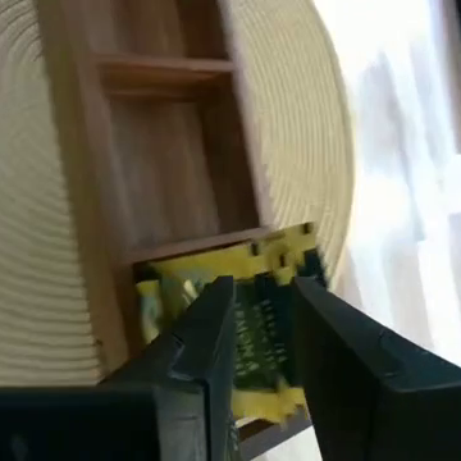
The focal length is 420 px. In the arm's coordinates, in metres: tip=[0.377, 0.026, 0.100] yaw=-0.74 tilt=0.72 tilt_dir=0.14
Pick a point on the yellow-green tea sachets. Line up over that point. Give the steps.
Yellow-green tea sachets: at (252, 297)
Going straight down, the gripper lands at: (141, 300)
Offset right in the picture ≈ 0.018 m
Offset up in the picture ≈ 0.001 m
Picture right, in the arm's axes = (cos(yaw), sin(yaw)) = (cos(-0.74), sin(-0.74)) = (0.738, -0.674)
Picture up, in the arm's axes = (-sin(yaw), cos(yaw)) = (0.674, 0.738)
Move = offset right * picture right + offset up * picture up = 0.018 * (0.738, -0.674) + 0.001 * (0.674, 0.738) = (0.014, -0.011) m
New position = tip + move = (0.377, 0.026) + (0.014, -0.011) = (0.391, 0.015) m
Length of the move = sqrt(0.014^2 + (-0.011)^2) = 0.018 m
Lined up before moving (within 0.02 m)? 0.018 < 0.02, so yes
